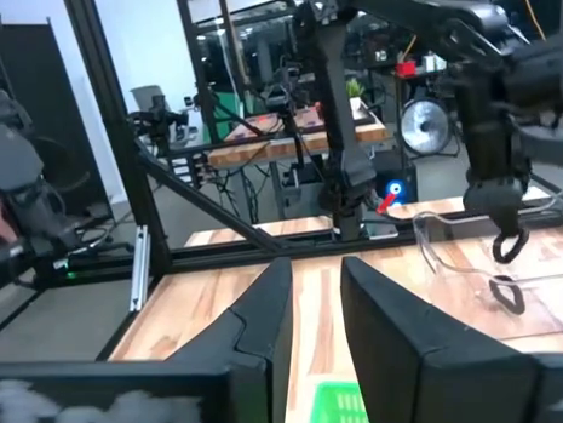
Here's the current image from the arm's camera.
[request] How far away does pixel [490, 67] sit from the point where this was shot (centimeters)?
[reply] 40.2
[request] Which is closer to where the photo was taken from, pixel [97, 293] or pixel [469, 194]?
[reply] pixel [469, 194]
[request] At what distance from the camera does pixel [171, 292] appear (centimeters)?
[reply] 70.0
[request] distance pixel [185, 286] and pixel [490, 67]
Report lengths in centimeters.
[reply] 57.0
